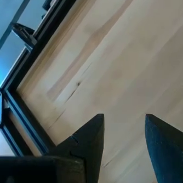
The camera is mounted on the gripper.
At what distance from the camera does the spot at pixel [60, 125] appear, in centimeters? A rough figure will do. About 33 centimeters.
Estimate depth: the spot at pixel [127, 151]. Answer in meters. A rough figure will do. Looks like 0.27 meters.
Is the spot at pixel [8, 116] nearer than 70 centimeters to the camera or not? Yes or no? yes
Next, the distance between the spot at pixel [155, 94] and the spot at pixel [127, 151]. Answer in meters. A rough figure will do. Roughly 0.10 meters.
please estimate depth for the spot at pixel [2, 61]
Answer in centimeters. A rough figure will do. Maybe 186 centimeters.
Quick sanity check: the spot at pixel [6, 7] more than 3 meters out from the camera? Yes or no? no
